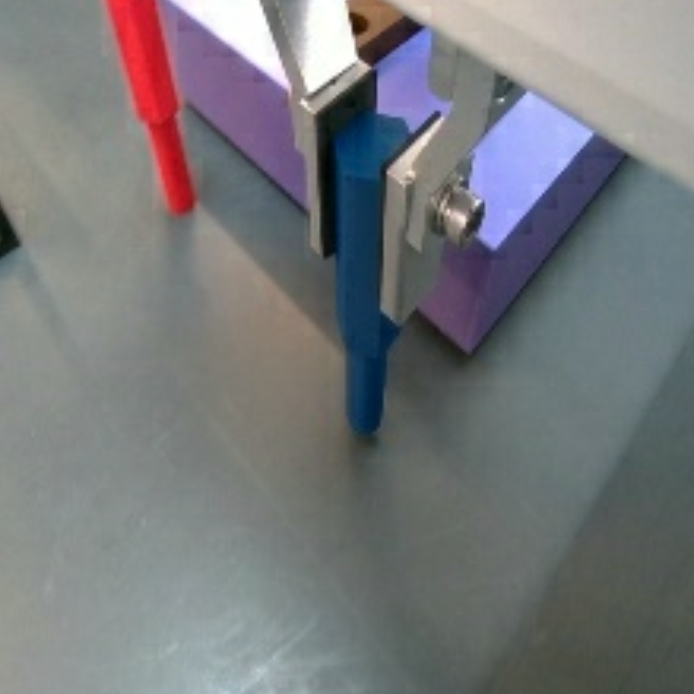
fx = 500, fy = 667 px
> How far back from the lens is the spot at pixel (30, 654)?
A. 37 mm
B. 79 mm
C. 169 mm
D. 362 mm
C
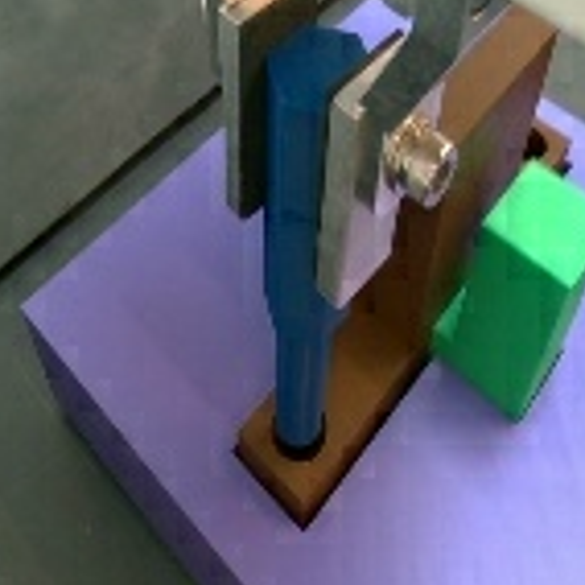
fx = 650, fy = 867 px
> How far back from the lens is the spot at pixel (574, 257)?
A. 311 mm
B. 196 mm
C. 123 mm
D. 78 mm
B
